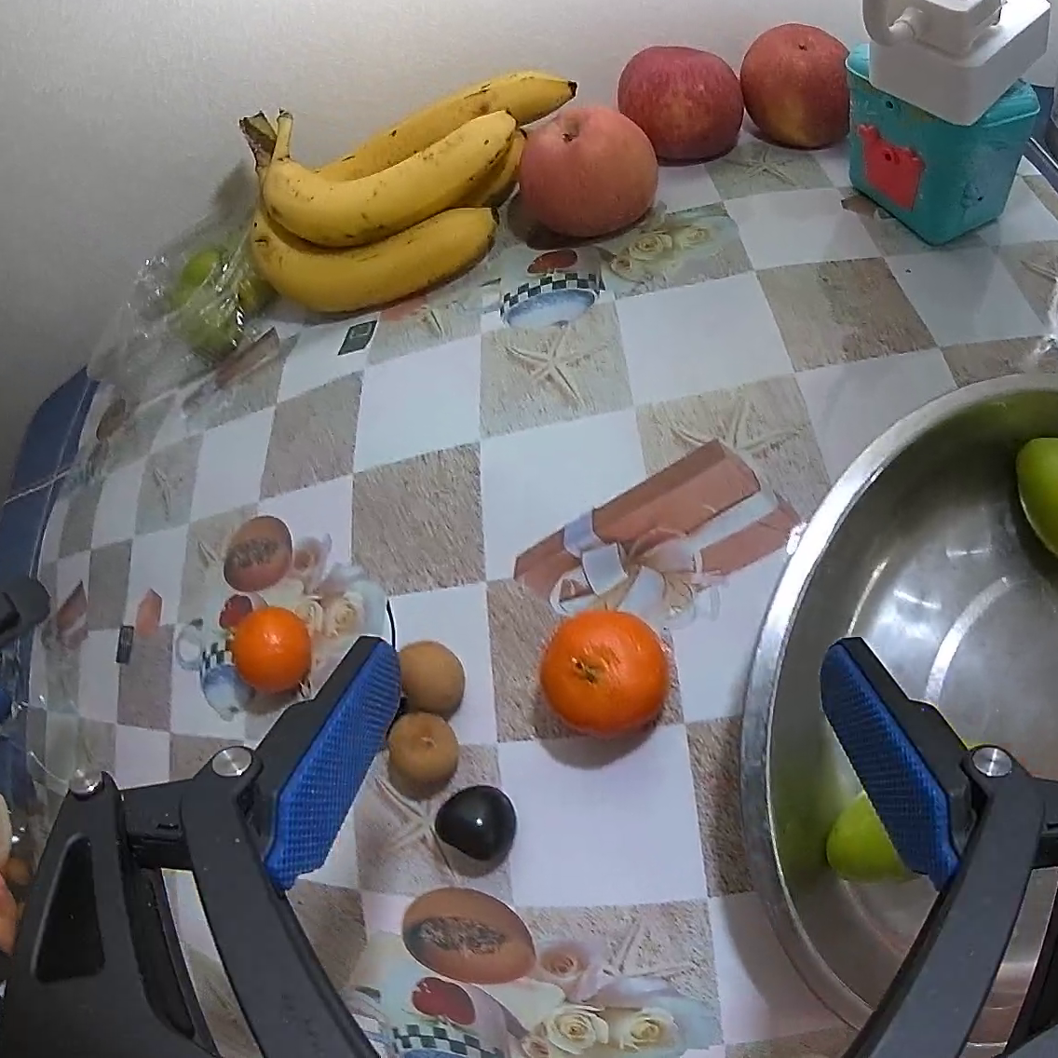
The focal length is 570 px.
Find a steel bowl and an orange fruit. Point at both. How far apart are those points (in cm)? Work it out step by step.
Steel bowl: pixel (922, 555), depth ≈ 17.6 cm
Orange fruit: pixel (606, 677), depth ≈ 15.6 cm
Difference across the image ≈ 11.4 cm
Depth difference = 17.6 - 15.6 = 2.0 cm
Total distance = sqrt(difference across the image^2 + depth difference^2) = sqrt(11.4^2 + 2.0^2) = 11.6 cm
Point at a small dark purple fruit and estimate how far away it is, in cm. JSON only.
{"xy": [477, 820], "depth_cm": 15.7}
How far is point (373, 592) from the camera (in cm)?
22.2
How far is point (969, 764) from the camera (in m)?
0.066
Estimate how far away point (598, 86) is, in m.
0.314
